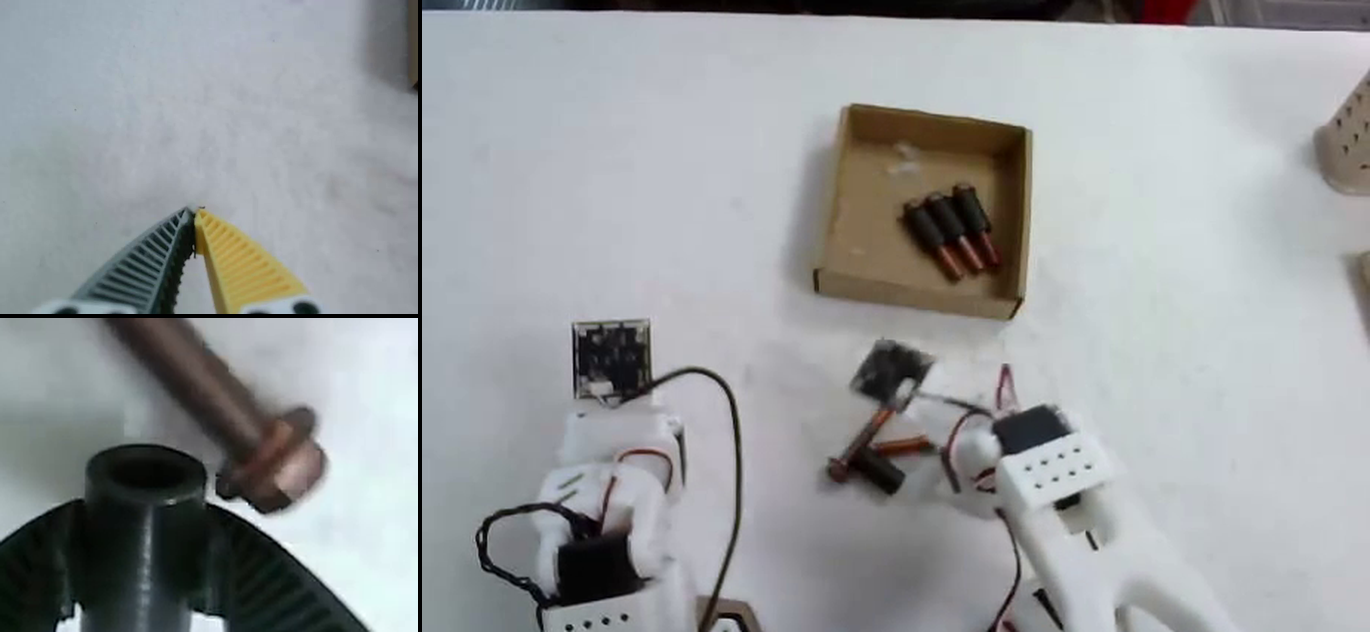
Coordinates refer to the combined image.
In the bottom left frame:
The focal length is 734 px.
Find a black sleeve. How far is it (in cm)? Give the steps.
Location: (146, 580)
Edge pixels: (67, 571), (205, 560)
Size in pixels = √((205 - 67)² + (571 - 560)²) = 138 px
Physical size ≈ 2.3 cm
Distance = focal length · physical size / size in pixels = 734 · 2.3 / 138 = 12.2 cm
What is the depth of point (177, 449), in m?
0.130
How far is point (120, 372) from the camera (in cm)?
12.5
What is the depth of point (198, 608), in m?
0.121
